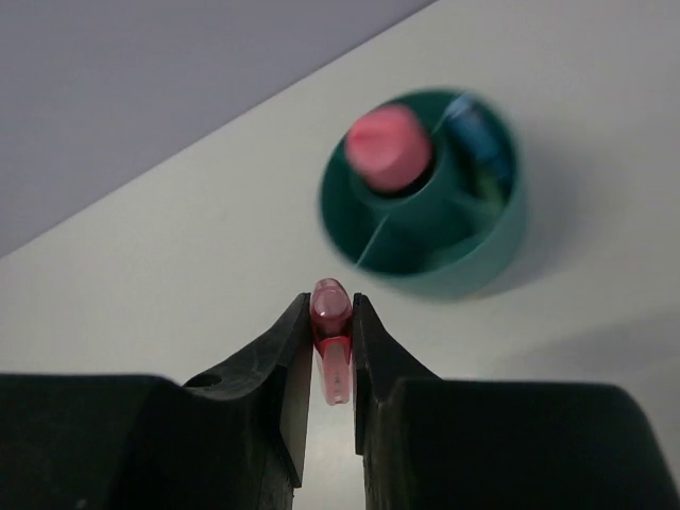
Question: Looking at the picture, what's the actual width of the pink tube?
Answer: My estimate is 48 mm.

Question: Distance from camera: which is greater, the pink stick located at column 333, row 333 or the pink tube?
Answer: The pink tube is deeper.

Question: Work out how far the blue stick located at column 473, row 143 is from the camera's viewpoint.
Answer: I'd estimate 286 mm.

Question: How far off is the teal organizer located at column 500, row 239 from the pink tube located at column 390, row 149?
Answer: The distance is about 95 mm.

